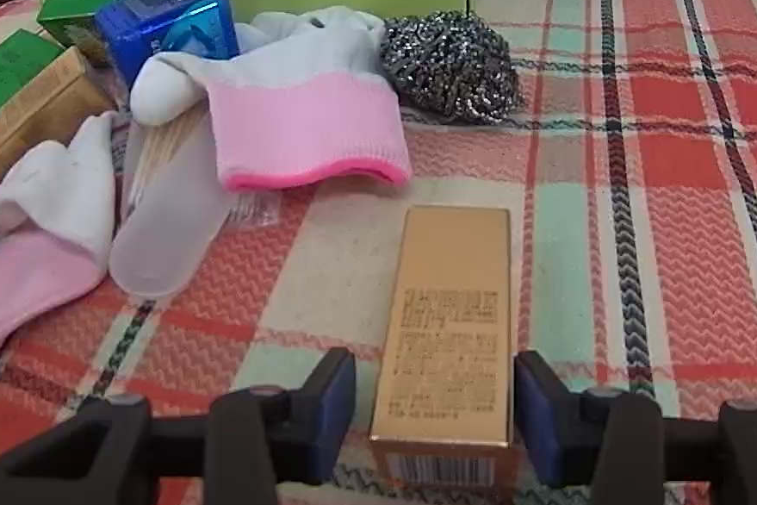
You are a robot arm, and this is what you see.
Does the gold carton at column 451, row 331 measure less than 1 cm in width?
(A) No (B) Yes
(A)
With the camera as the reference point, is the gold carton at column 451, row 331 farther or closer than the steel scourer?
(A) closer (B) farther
(A)
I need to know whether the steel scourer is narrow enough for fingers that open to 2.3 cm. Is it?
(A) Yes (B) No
(B)
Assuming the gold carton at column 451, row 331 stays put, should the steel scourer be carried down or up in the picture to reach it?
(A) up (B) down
(B)
